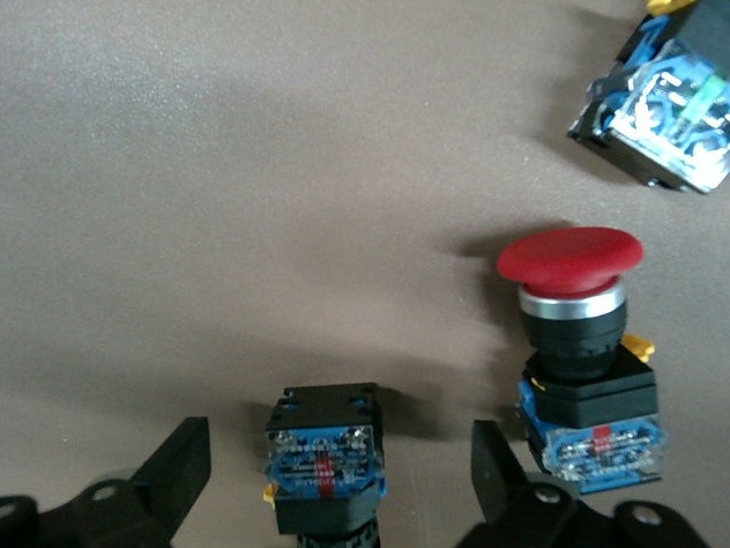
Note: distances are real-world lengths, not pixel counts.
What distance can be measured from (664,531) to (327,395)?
9.7 centimetres

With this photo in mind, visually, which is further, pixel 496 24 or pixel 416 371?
pixel 416 371

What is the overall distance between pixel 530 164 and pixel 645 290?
59 millimetres

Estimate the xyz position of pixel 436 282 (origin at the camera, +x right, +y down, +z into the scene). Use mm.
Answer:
(24, 3, 151)

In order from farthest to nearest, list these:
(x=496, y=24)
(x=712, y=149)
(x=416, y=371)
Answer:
(x=416, y=371)
(x=496, y=24)
(x=712, y=149)

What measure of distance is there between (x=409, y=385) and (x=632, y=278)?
84 millimetres

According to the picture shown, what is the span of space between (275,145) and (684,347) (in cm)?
15.5

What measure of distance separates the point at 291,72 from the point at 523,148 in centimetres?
7.6

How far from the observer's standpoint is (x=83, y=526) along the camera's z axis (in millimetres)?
93

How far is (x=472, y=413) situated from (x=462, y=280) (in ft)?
0.163

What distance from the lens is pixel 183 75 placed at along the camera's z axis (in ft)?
0.454

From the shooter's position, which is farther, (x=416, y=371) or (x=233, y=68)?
(x=416, y=371)

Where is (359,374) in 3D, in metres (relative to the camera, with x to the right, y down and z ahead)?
(-0.002, 0.035, 0.159)

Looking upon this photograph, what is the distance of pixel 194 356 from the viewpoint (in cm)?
15.9

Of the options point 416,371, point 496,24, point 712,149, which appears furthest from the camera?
point 416,371

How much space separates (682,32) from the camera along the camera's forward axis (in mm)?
105

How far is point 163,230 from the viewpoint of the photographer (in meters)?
0.149

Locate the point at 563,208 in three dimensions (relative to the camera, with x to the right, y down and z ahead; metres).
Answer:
(0.064, -0.021, 0.144)

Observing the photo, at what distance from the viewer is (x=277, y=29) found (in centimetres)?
13.5

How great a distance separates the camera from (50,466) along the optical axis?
0.559ft

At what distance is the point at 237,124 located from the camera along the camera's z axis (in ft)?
0.463

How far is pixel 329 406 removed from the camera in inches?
5.69
